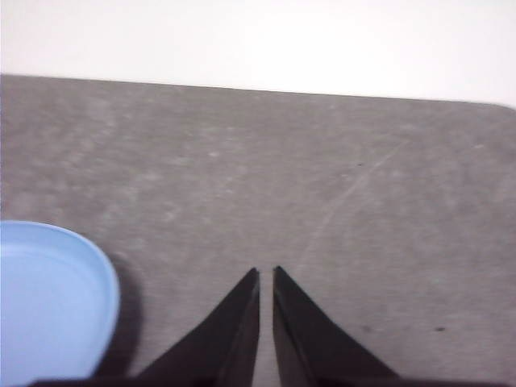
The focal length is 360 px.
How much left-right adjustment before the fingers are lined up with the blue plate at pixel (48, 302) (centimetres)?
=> 15.2 cm to the left
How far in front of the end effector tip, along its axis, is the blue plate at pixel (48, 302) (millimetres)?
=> 107 mm
